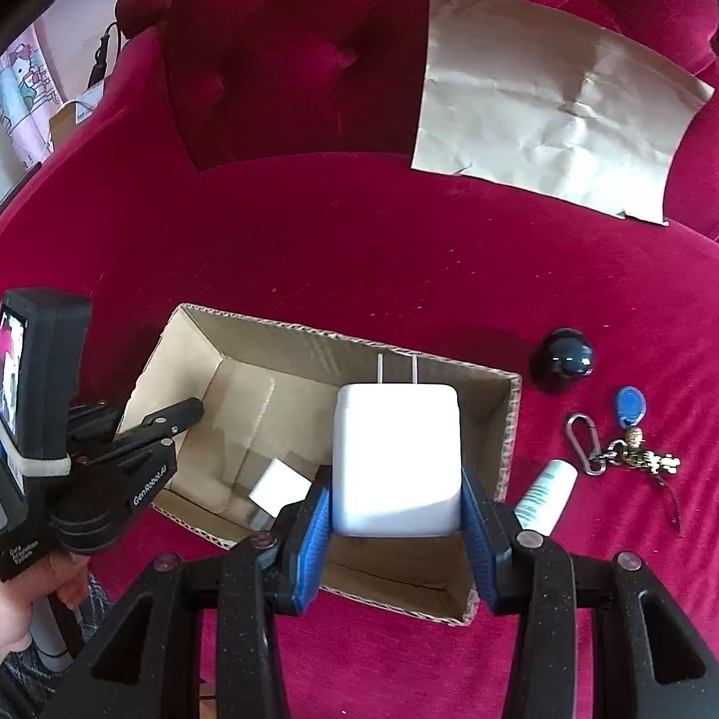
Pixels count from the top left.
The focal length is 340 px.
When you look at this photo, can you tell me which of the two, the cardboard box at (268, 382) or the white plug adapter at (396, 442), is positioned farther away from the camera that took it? cardboard box
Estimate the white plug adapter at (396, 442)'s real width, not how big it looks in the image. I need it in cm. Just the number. 3.9
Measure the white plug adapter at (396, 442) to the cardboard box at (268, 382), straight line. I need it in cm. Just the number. 15.4
